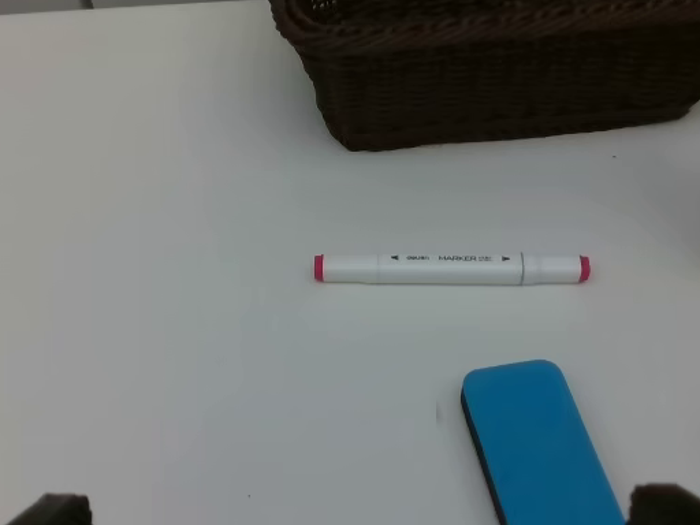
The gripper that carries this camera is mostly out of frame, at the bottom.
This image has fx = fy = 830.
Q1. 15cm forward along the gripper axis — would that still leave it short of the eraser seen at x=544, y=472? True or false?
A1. true

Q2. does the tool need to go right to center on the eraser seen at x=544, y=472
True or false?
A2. true

